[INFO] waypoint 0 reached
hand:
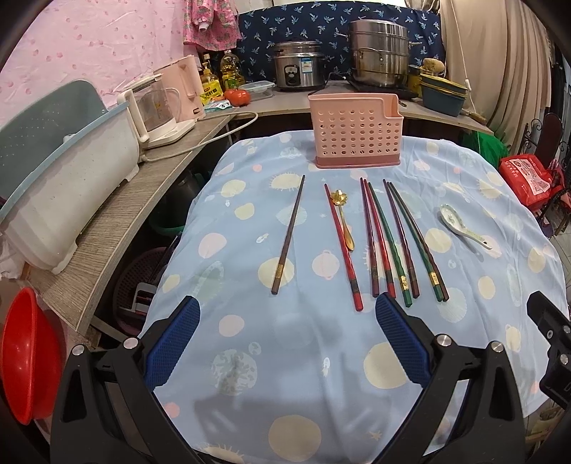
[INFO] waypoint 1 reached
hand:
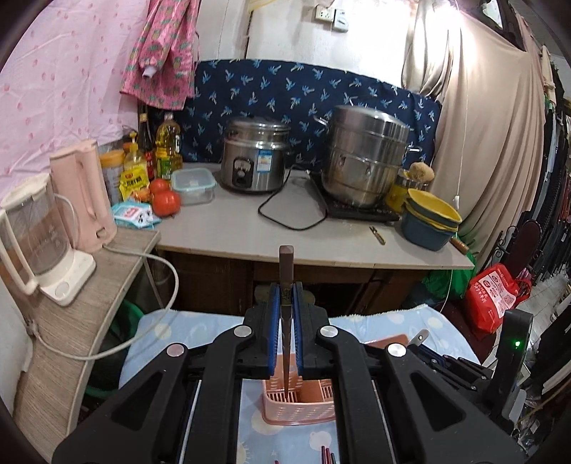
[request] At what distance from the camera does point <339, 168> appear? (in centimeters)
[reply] 66.4 centimetres
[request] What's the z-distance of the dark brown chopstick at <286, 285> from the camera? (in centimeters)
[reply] 11.0 centimetres
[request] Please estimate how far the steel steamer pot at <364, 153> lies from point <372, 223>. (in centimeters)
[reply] 25.4 centimetres
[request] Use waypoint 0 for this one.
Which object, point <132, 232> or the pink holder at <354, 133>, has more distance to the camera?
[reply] the pink holder at <354, 133>
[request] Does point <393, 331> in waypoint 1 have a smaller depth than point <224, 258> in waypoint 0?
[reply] nope
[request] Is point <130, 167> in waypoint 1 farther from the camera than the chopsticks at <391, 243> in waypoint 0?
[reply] yep
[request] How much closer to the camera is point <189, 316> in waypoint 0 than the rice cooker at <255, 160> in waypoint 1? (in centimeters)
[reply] 59.1 centimetres
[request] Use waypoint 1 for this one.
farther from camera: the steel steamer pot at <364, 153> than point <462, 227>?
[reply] nope
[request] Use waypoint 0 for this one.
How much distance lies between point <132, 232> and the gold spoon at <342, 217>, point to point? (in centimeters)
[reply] 33.8 centimetres
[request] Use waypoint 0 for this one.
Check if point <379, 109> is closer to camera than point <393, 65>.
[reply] yep
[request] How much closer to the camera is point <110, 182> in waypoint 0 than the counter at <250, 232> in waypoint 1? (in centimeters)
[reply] 24.5 centimetres
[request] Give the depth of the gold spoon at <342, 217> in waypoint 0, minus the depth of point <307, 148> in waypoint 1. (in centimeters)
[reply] -65.7 centimetres
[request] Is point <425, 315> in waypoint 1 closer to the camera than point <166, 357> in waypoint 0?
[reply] nope
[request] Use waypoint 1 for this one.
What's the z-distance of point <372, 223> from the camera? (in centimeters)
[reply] 73.9 centimetres
